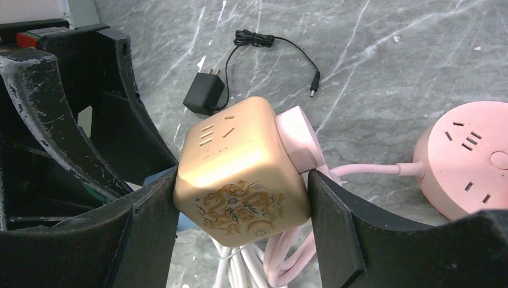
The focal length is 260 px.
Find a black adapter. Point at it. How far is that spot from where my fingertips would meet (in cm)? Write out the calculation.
Where the fingertips would meet: pixel (248, 175), depth: about 14.9 cm
Black adapter: pixel (206, 87), depth: about 33.1 cm
Ahead = object depth - fingertip depth = 33.1 - 14.9 = 18.2 cm
Right of the fingertips: about -6.0 cm
Down from the fingertips: about -8.9 cm
Straight-line distance = sqrt(ahead^2 + right^2 + down^2) = sqrt(18.2^2 + (-6.0)^2 + (-8.9)^2) = 21.1 cm
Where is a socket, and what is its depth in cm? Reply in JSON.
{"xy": [460, 150], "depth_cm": 19.8}
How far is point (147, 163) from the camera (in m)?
0.18
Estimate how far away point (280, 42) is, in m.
0.35
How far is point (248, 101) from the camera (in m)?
0.15
